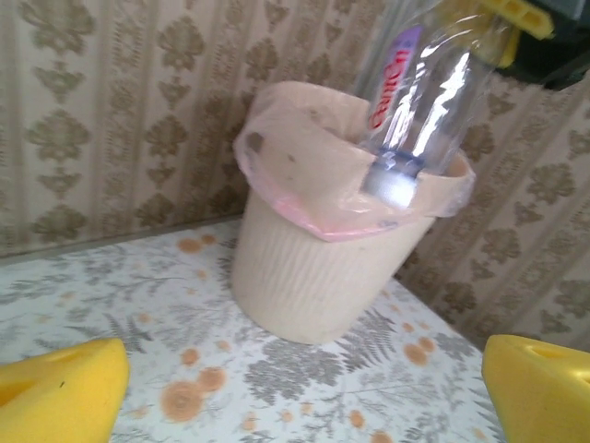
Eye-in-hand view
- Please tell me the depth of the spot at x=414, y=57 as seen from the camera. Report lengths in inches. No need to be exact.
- 8 inches
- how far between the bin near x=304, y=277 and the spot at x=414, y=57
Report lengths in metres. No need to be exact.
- 0.29 metres
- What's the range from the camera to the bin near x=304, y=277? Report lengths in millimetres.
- 439 millimetres
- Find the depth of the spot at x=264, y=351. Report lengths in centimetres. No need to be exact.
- 48 centimetres
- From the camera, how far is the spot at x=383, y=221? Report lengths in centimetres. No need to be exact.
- 37 centimetres
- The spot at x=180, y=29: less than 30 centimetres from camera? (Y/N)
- N
